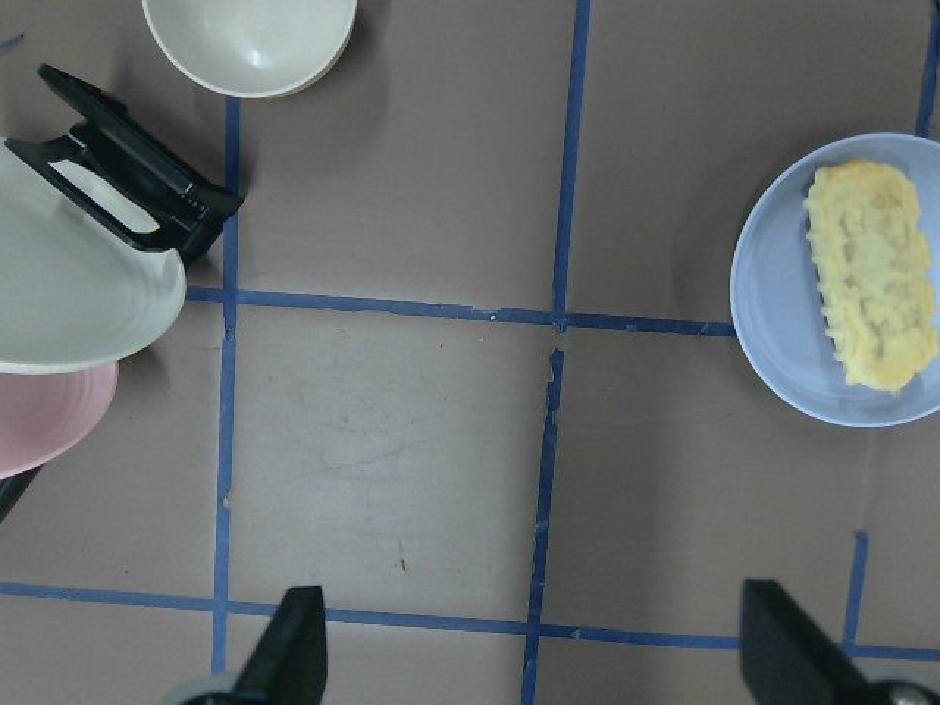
Q: what sideways move puts the gripper in line with the bread at column 870, row 246?
A: Just about 23.9 centimeters right.
Q: How far to go forward till I'm level with the bread at column 870, row 246?
A: Close to 29.0 centimeters.
